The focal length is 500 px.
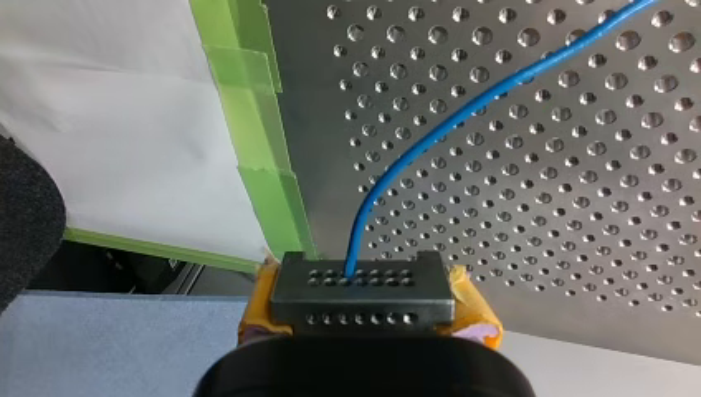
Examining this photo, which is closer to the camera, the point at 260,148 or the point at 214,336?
the point at 260,148

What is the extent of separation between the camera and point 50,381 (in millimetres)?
568

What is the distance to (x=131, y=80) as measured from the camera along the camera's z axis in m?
0.324

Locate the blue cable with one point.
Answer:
(465, 111)

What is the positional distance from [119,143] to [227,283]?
2.225ft

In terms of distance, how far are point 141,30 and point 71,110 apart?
0.121 m

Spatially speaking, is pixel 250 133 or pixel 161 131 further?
pixel 161 131

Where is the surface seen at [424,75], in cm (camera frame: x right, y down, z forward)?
(3.6, -7.0, 25.3)

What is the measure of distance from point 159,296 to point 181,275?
57.8 centimetres

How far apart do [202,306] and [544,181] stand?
0.329 m

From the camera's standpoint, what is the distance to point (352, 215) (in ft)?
1.164

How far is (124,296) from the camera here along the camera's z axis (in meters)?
0.479

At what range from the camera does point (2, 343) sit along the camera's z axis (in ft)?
1.695

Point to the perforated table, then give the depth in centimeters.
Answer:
[579,215], 29.3 centimeters

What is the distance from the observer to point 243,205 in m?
0.386

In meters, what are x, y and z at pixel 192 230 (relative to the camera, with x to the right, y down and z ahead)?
(-0.142, 0.016, 0.441)

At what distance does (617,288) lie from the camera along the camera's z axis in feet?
1.089

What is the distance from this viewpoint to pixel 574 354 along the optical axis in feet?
1.349

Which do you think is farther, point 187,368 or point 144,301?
point 187,368
